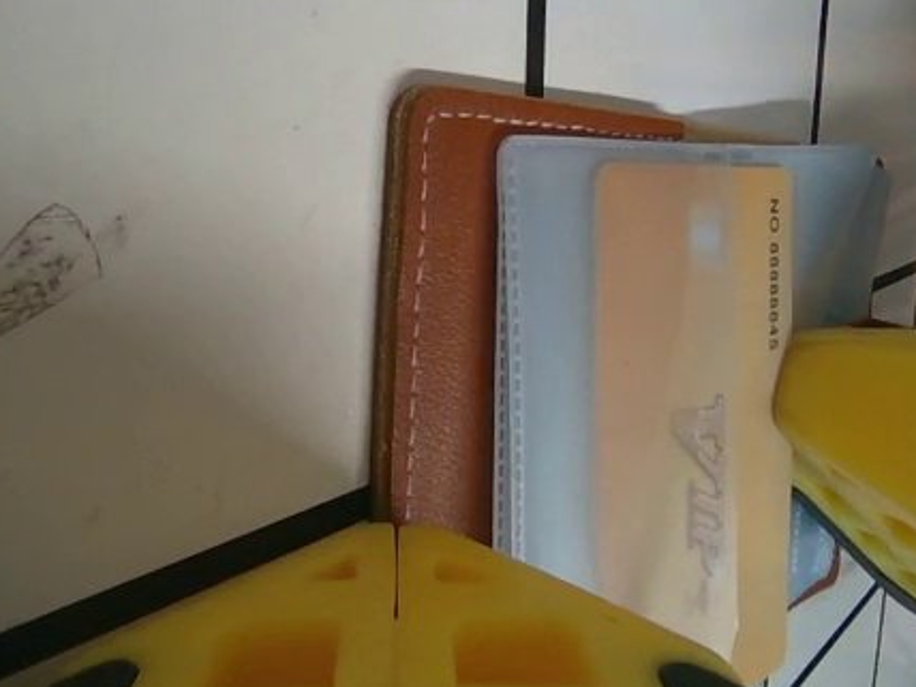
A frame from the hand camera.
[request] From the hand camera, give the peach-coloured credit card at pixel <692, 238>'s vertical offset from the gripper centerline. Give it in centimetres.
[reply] In the end effector frame, the vertical misalignment between the approach axis and the peach-coloured credit card at pixel <692, 238> is 2.2 centimeters up.
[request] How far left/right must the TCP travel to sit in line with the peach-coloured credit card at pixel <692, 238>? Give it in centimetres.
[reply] The lateral shift required before the jaws line up with the peach-coloured credit card at pixel <692, 238> is 4.1 centimeters right.
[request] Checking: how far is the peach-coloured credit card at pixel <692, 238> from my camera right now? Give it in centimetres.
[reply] In camera coordinates, the peach-coloured credit card at pixel <692, 238> has a depth of 11.8 centimeters.
